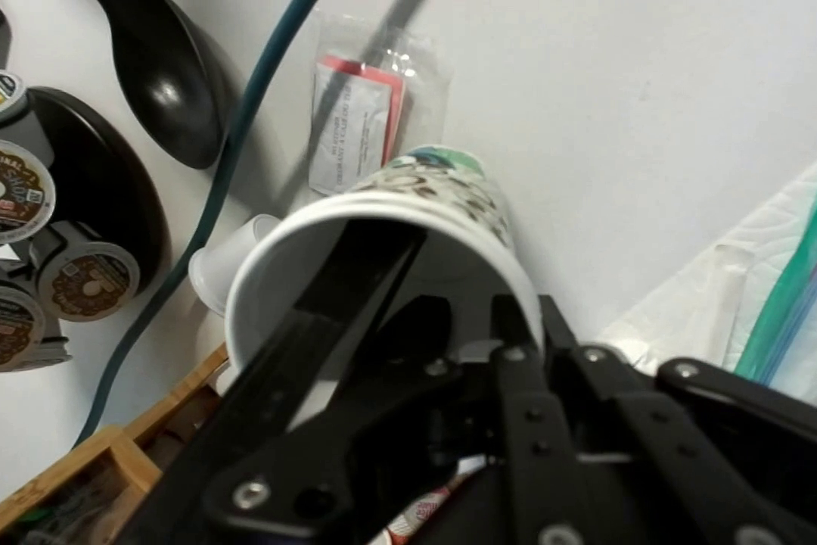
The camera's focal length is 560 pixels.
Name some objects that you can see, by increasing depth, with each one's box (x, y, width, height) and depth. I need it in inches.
clear plastic packet: [309, 12, 142, 183]; 10.3 in
black plastic spoon: [98, 0, 127, 169]; 11.0 in
small white cup: [189, 214, 91, 102]; 11.6 in
coffee pod: [30, 221, 110, 101]; 12.0 in

